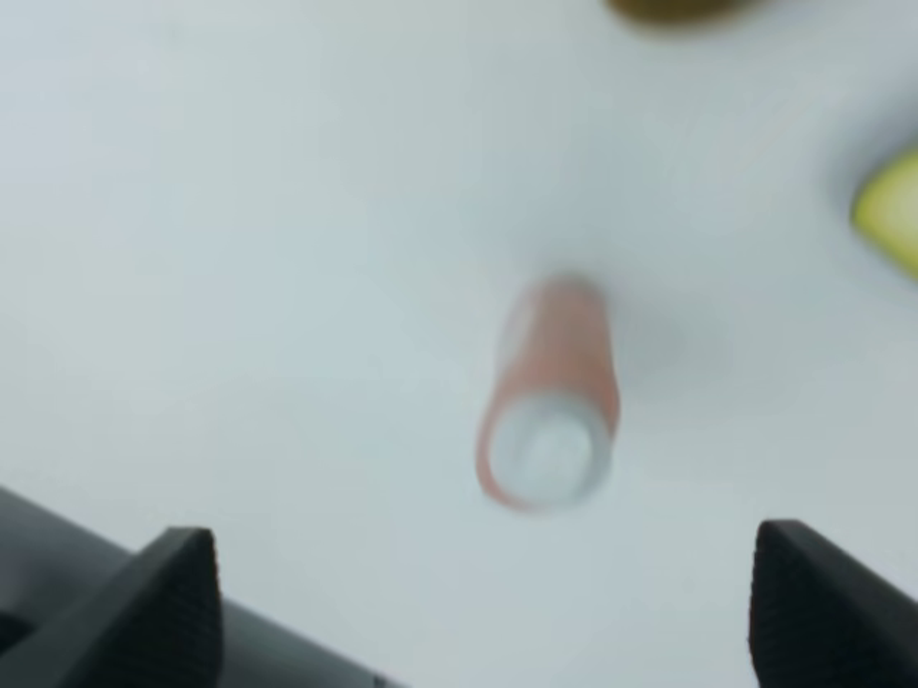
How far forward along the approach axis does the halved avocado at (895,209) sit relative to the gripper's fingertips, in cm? 15.1
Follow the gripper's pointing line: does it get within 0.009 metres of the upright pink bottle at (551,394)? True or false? False
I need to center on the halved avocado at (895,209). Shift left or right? right
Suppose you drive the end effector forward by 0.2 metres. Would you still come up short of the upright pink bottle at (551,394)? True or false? False
